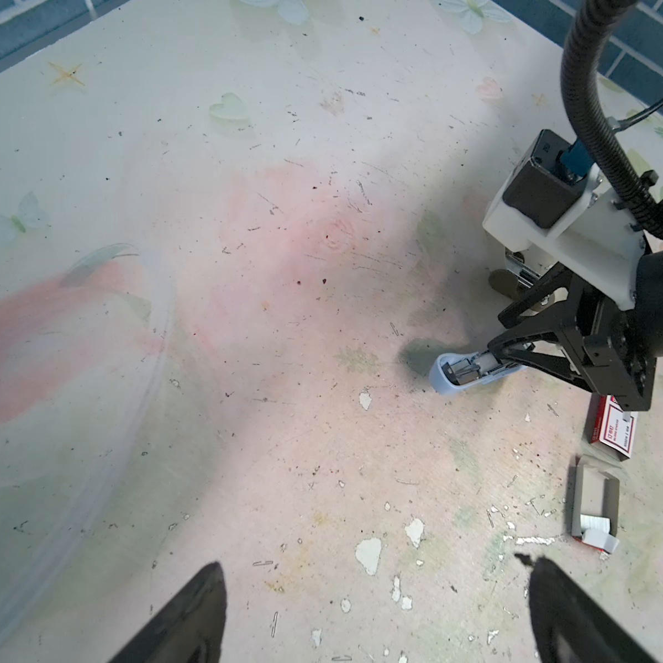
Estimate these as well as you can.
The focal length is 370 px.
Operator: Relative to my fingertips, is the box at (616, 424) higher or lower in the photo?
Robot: Higher.
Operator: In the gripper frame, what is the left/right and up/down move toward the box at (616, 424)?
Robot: 20.4 cm right and 9.6 cm down.
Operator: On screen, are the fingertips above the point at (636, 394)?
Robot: No.
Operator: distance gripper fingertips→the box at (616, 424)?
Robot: 29.6 cm.
